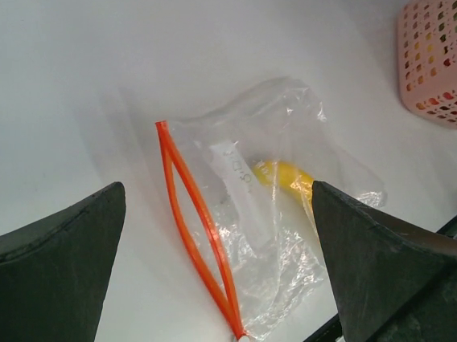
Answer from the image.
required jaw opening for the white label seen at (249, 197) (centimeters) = 3.6
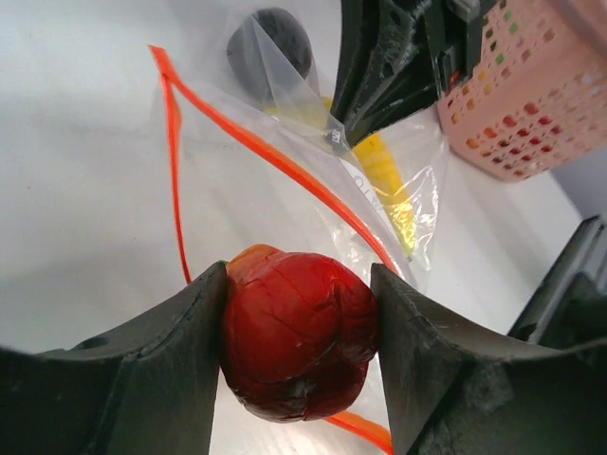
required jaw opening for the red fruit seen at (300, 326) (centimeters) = 5.1
